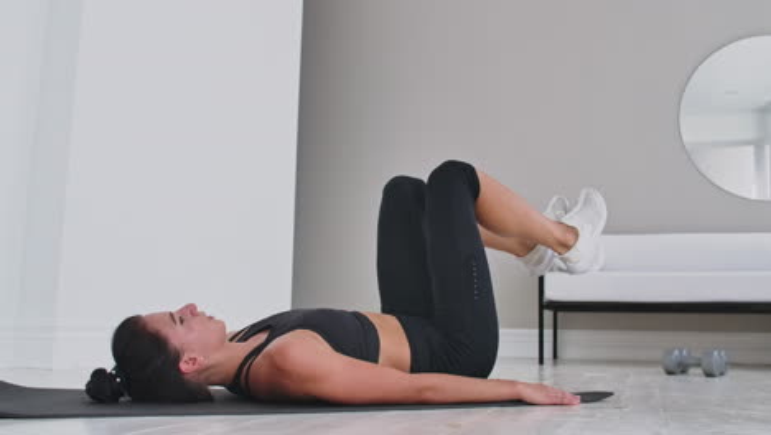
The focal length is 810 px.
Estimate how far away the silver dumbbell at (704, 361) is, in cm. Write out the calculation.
Endpoints: (661, 360), (728, 363)
Physical span ≈ 26.0 cm
Span in pixels = √((728 − 661)² + (363 − 360)²) = 67 px
Depth = focal length × physical span ÷ span in pixels = 810 × 26.0 ÷ 67 = 314.3 cm
